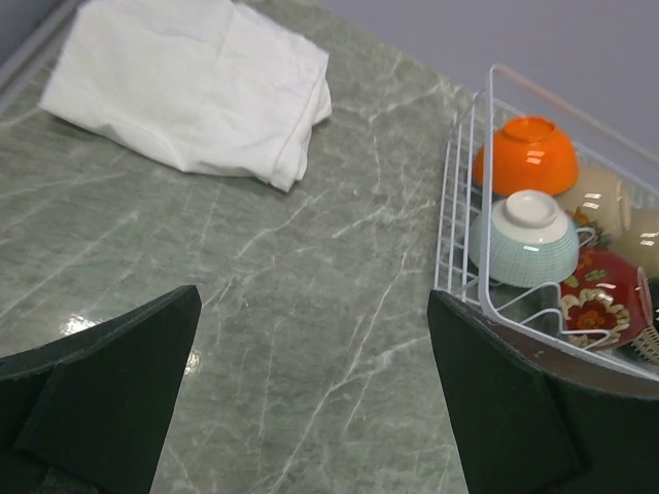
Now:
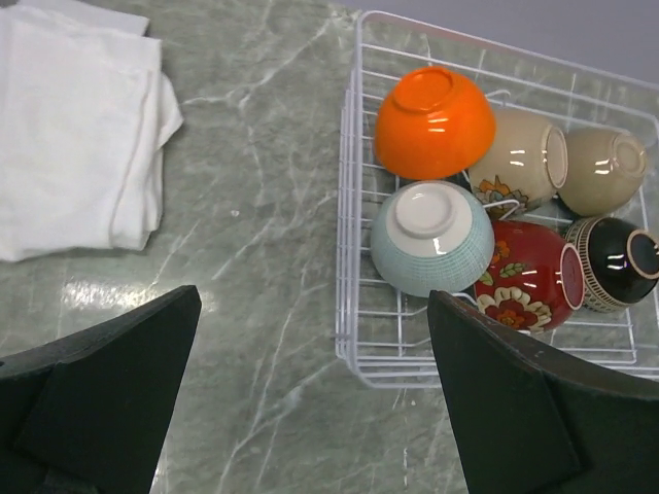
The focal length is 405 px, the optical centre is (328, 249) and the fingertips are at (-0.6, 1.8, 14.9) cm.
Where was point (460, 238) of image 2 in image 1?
[560, 234]
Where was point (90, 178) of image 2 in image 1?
[265, 125]
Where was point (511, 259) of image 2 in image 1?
[595, 267]
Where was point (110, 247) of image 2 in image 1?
[267, 180]
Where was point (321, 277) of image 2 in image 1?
[418, 264]
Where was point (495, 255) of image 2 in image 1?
[580, 264]
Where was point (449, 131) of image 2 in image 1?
[544, 162]
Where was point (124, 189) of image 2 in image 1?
[289, 139]
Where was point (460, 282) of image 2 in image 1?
[555, 274]
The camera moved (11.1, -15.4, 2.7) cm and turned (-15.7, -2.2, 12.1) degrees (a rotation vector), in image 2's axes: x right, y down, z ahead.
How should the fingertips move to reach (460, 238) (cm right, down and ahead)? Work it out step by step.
Same point in image 1: (560, 234)
Lens distortion: small
Corrected for the turn = (560, 234) rotated by (15.7, 2.2, -12.1) degrees = (576, 62)
Shift in y = 62 - 238 = -176 px
Pixels from centre = 62 - 249 = -187 px
Depth = (focal length · move down - pixels from centre · move ahead) / shift = (405 · (-15.4) - (-187) · 2.7) / (-176) = (-6237 - (-504.9)) / (-176) = -5732.1 / (-176) = 32.6 cm
Right of the camera = (x - centre x) · depth / focal length = (460 - 328) · 32.6 / 405 = 10.6 cm
Down from the camera = (y - centre y) · depth / focal length = (238 - 249) · 32.6 / 405 = -0.9 cm
From the fingertips = (right, down, depth) - fingertips = (10.6, -0.9, 32.6) - (-0.6, 1.8, 14.9) = (11.2, -2.7, 17.7) cm
If I closed now, would that point be between the fingertips? no
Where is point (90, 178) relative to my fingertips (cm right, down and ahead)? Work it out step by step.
Same point in image 1: (265, 125)
Lens distortion: small
Corrected for the turn = (265, 125) rotated by (15.7, 2.2, -12.1) degrees = (234, 9)
Shift in y = 9 - 178 = -169 px
Pixels from centre = 9 - 249 = -240 px
Depth = (focal length · move down - pixels from centre · move ahead) / shift = (405 · (-15.4) - (-240) · 2.7) / (-169) = (-6237 - (-648)) / (-169) = -5589 / (-169) = 33.1 cm
Right of the camera ≈ -19.7 cm
Down from the camera ≈ -5.9 cm
From the fingertips = (right, down, depth) - fingertips = (-19.7, -5.9, 33.1) - (-0.6, 1.8, 14.9) = (-19.1, -7.7, 18.2) cm
If I closed now, would that point be between the fingertips? no
